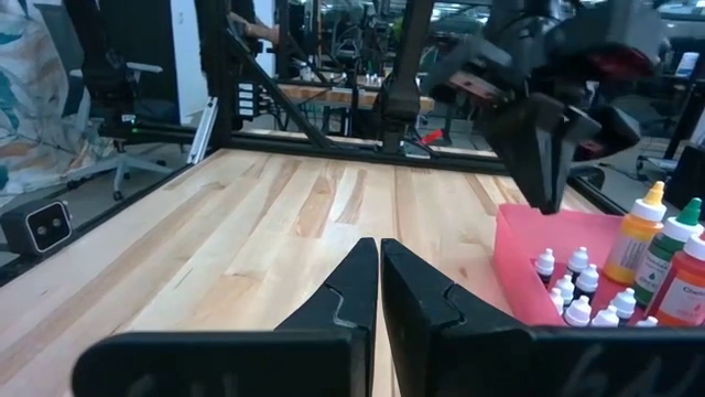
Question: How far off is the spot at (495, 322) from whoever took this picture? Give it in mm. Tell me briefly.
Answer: Around 60 millimeters.

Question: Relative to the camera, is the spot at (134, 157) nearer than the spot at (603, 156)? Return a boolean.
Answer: False

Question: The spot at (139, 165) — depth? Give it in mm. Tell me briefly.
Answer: Depth: 2460 millimeters.

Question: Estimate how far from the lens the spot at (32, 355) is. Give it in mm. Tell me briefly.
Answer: The camera is 265 millimeters from the spot at (32, 355).

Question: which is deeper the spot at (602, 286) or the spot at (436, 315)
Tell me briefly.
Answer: The spot at (602, 286) sits farther back.

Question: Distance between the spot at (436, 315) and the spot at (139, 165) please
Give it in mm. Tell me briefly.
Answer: I get 2826 millimeters.

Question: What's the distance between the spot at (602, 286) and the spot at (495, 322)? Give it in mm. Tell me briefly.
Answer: The distance is about 436 millimeters.

